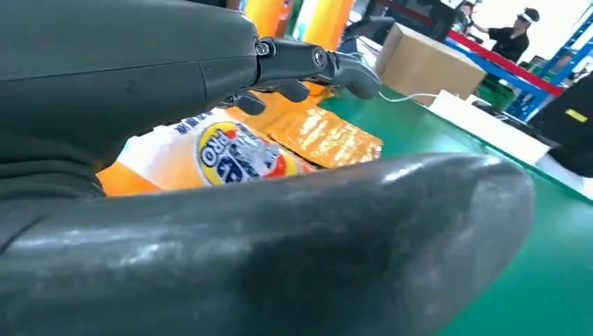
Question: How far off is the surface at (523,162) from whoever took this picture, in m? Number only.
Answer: 0.646

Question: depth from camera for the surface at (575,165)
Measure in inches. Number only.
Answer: 30.3

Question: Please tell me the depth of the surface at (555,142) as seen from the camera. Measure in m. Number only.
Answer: 0.798

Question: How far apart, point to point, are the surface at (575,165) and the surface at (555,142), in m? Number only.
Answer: 0.074

